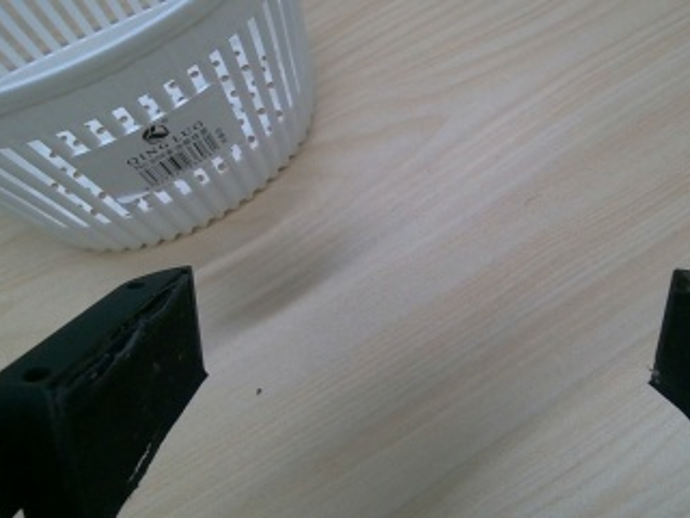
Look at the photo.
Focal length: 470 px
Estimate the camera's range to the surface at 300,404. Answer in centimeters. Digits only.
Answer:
18.3
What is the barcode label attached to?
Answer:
The white basket
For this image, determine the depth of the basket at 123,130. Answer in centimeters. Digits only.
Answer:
14.5
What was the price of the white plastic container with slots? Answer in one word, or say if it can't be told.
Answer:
Unknown
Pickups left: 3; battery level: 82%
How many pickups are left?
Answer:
3 pickups
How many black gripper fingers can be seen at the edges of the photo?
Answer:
Two gripper fingers
